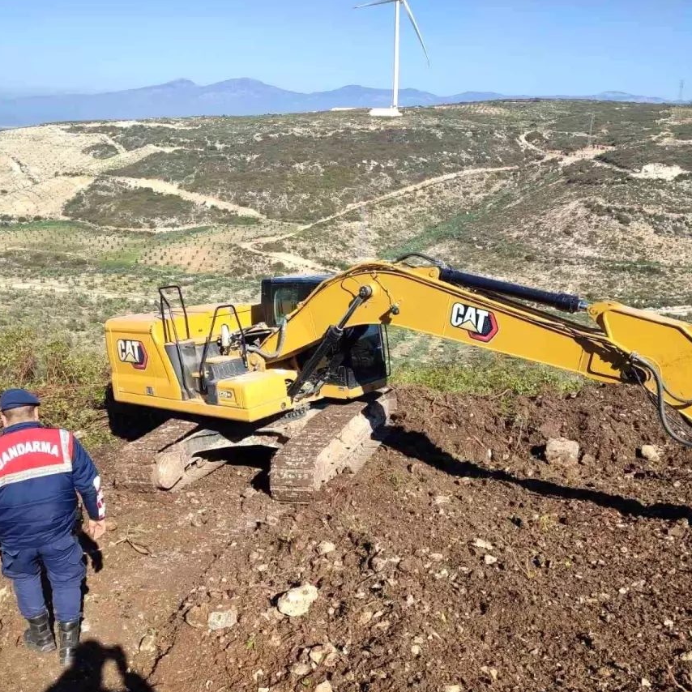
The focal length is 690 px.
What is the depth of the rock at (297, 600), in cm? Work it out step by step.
Edge pixels: (278, 612), (317, 588)
Actual size ≈ 37.5 cm
Size in pixels = √((317 − 278)² + (612 − 588)²) = 46 px
Depth = focal length × actual size ÷ size in pixels = 690 × 37.5 ÷ 46 = 562.5 cm
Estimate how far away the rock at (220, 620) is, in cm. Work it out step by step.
Edge pixels: (206, 621), (237, 617)
Actual size ≈ 25.0 cm
Size in pixels = √((237 − 206)² + (621 − 617)²) = 31 px
Depth = focal length × actual size ÷ size in pixels = 690 × 25.0 ÷ 31 = 556.5 cm
